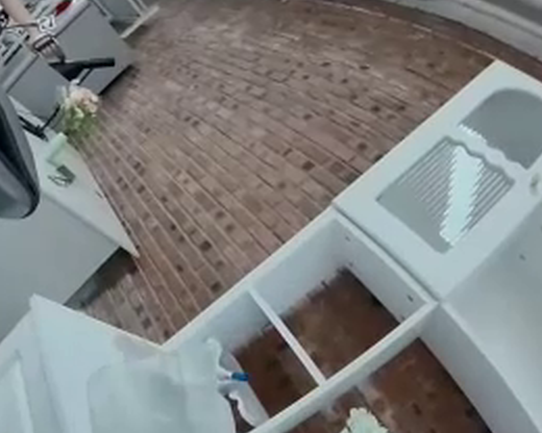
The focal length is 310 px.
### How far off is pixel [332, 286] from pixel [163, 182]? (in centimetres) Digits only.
89.8

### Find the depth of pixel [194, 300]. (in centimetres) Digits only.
105.3

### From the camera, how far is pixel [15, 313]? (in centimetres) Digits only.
91.8

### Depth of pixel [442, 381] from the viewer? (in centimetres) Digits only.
73.0

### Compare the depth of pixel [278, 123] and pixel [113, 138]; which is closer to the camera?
pixel [278, 123]

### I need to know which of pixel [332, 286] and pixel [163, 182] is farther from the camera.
pixel [163, 182]

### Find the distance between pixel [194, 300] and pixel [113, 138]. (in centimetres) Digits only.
127.3

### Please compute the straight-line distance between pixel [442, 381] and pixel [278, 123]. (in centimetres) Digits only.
109.1

